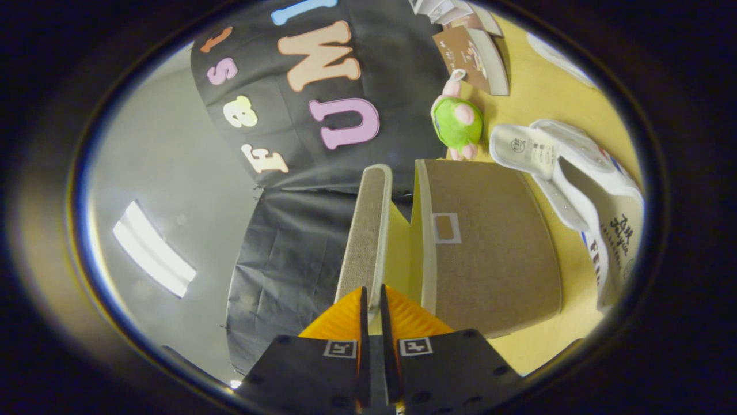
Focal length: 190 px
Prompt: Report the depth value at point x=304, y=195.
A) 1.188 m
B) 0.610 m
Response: A) 1.188 m

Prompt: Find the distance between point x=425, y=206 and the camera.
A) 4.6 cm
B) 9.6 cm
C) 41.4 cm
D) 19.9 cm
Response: D) 19.9 cm

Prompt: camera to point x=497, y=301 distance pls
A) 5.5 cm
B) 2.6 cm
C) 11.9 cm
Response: C) 11.9 cm

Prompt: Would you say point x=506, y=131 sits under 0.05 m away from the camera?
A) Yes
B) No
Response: B) No

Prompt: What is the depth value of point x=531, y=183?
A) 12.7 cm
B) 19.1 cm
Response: B) 19.1 cm

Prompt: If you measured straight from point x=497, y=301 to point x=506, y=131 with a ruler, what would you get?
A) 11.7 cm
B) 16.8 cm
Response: B) 16.8 cm

